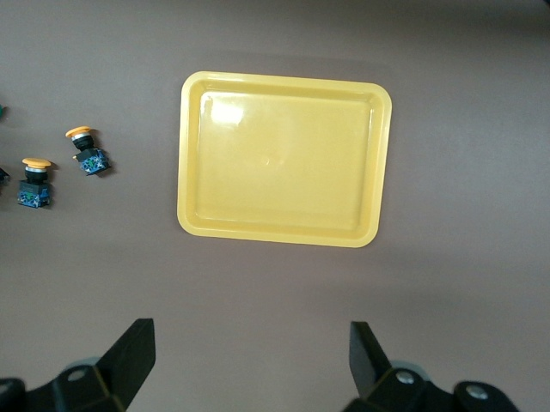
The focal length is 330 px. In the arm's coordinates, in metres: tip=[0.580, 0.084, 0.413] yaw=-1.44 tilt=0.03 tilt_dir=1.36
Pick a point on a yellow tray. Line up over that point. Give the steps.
Yellow tray: pixel (284, 154)
Where the gripper would land: (276, 216)
Gap right in the image: about 0.014 m
Gap up in the image: about 0.108 m
Image right, in the arm's axes = (cos(yaw), sin(yaw)) = (cos(-1.44), sin(-1.44)) = (0.130, -0.991)
Image up, in the arm's axes = (-sin(yaw), cos(yaw)) = (0.991, 0.130)
Move = gap right * image right + gap up * image up = 0.014 * (0.130, -0.991) + 0.108 * (0.991, 0.130) = (0.109, 0.000) m
Target = tip + move = (0.580, 0.084) + (0.109, 0.000) = (0.689, 0.084) m
Length of the move = sqrt(0.109^2 + 0.000^2) = 0.109 m
Lined up to begin with (within 0.02 m)? 0.109 >= 0.02, so no
